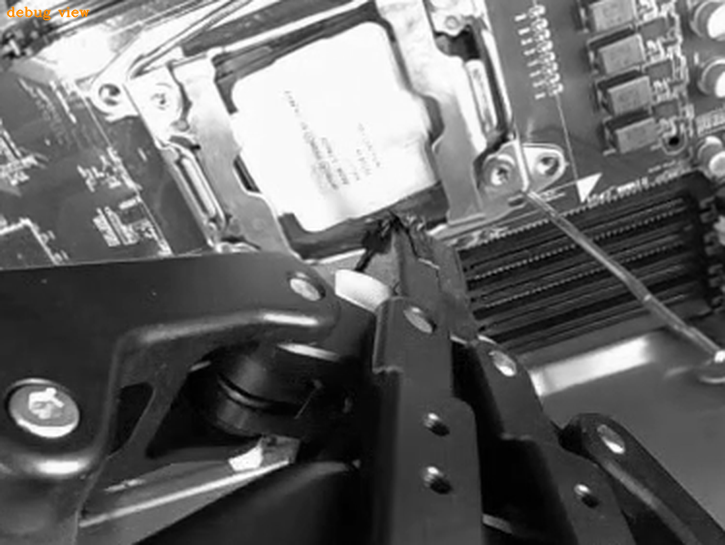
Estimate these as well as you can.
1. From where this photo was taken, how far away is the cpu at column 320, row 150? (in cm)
18.8cm
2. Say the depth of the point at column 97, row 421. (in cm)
7.4cm
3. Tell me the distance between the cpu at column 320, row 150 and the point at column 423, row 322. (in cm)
7.7cm
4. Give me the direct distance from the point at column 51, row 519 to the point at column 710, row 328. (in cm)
20.0cm
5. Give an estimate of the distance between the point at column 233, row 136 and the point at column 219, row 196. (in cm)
1.7cm
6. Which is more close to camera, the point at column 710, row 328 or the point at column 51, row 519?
the point at column 51, row 519
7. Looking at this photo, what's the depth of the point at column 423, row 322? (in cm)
12.3cm
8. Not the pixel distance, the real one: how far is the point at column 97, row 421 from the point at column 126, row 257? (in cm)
14.2cm
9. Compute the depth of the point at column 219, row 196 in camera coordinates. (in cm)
19.6cm
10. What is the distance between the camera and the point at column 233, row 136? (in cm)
18.6cm
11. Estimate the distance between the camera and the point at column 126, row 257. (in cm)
21.0cm
